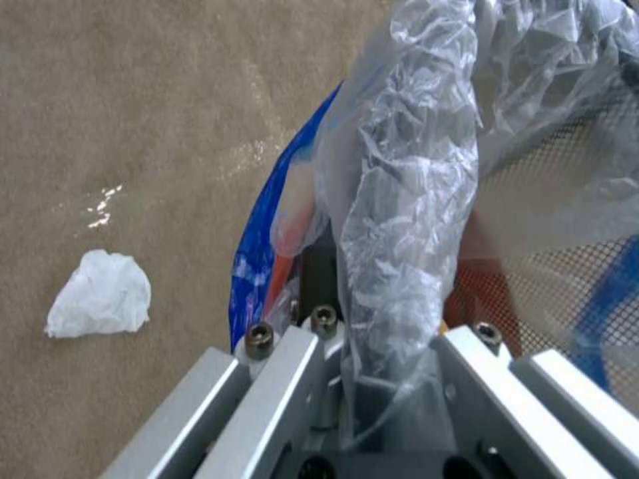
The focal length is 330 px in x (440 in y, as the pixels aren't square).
Can you tell how far the white tissue @ (100,302) is from the camera?
Options: 9 centimeters | 19 centimeters | 41 centimeters | 4 centimeters
Answer: 41 centimeters
Distance of the surface at (37,424) from the lens?
Options: 26 centimeters | 36 centimeters | 18 centimeters
Answer: 36 centimeters
Depth-wise, which is further back, the surface at (172,47) or the surface at (151,222)?
Options: the surface at (151,222) | the surface at (172,47)
Answer: the surface at (172,47)
Tell me the distance from the viewpoint to the surface at (192,144).
Options: 119 centimeters | 58 centimeters | 245 centimeters | 506 centimeters
Answer: 58 centimeters
Estimate how far the surface at (172,47) lies from the white tissue @ (100,302) in the physical scene.
Options: 40 centimeters | 60 centimeters
Answer: 40 centimeters
For this image, determine the depth of the surface at (84,64).
Options: 160 centimeters | 53 centimeters | 92 centimeters | 277 centimeters
Answer: 53 centimeters
